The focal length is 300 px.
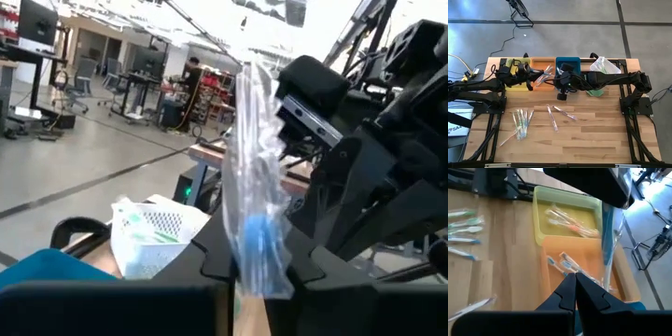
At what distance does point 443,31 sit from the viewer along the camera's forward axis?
0.229 m

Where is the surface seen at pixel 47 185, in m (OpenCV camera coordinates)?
(-1.576, 0.155, 2.642)

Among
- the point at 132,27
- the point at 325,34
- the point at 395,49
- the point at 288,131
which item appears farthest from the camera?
the point at 132,27

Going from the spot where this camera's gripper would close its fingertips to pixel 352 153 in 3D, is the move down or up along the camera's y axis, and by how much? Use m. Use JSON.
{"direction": "up", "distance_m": 0.028}

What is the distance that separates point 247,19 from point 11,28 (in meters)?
3.301

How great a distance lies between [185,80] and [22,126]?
2.626 metres

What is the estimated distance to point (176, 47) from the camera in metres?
5.146

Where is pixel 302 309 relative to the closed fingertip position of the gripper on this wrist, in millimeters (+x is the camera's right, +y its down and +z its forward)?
(8, 7, -52)

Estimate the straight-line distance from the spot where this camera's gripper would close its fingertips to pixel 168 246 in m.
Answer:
0.416

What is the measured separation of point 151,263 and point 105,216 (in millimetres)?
2113

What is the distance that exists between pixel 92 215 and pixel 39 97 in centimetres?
289.5

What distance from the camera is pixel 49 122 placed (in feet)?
13.012

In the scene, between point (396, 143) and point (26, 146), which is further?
point (26, 146)

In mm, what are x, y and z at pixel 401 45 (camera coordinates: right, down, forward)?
(146, -101, 251)

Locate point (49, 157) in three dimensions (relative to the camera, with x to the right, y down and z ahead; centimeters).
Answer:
(-194.2, -11.9, 329.4)

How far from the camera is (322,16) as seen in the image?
4563 millimetres

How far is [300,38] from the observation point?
186.50 inches

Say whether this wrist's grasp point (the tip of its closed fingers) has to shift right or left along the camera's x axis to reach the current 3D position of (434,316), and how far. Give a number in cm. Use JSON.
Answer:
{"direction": "right", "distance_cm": 1.8}

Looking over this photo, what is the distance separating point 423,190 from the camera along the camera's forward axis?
0.170 metres

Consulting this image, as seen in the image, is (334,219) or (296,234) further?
(334,219)

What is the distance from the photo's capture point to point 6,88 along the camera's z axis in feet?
10.800

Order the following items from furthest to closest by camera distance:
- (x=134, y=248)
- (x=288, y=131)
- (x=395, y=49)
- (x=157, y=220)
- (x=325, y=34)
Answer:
1. (x=325, y=34)
2. (x=157, y=220)
3. (x=134, y=248)
4. (x=395, y=49)
5. (x=288, y=131)

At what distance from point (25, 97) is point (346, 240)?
4.732 m

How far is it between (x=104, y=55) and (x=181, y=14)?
1.564 meters

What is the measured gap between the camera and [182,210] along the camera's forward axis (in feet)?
2.209

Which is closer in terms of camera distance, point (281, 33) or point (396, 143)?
point (396, 143)

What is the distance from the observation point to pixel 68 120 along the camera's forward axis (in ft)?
14.308
